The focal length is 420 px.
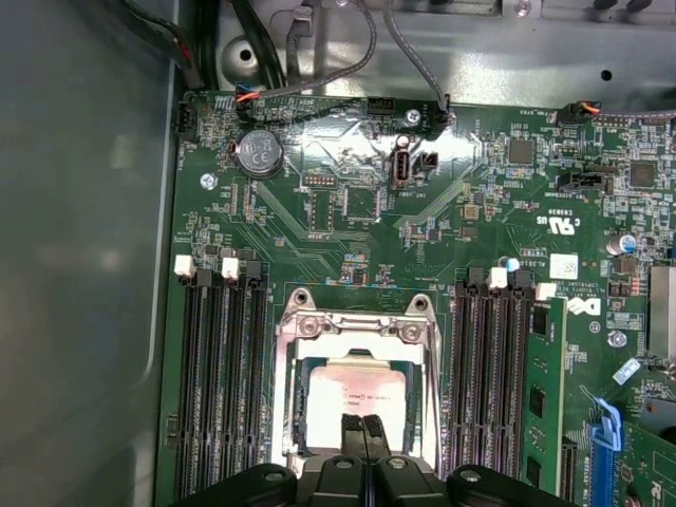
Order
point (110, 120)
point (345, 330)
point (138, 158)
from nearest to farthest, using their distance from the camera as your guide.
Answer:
point (110, 120) → point (138, 158) → point (345, 330)

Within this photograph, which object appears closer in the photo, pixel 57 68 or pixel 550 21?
pixel 57 68

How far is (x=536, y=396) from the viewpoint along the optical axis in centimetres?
17.8

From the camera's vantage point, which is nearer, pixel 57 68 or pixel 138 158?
pixel 57 68

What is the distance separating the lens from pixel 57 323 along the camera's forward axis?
124mm

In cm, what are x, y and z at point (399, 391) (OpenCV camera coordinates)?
(2.7, 5.9, 18.5)

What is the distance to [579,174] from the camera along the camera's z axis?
0.614 ft

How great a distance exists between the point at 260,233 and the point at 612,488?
0.633ft

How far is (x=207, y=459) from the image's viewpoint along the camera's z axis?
0.191 meters

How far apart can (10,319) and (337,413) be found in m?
0.125

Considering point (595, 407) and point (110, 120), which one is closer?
point (110, 120)

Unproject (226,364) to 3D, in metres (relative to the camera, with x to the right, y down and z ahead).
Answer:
(-0.051, 0.049, 0.192)

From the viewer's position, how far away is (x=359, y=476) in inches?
3.94

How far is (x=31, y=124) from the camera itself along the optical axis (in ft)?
0.359

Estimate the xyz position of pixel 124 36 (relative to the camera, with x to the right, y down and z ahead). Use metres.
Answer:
(-0.078, -0.081, 0.151)

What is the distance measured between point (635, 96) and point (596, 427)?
0.165 meters

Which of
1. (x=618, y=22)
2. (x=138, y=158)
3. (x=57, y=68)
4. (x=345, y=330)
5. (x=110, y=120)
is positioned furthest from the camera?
(x=618, y=22)

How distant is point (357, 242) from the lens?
0.643 ft

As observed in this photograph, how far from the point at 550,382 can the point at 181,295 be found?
6.48 inches

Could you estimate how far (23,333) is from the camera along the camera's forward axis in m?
0.111

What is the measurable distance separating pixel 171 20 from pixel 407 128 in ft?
0.385

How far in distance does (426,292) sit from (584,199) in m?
0.087

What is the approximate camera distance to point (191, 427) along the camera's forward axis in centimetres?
19.1
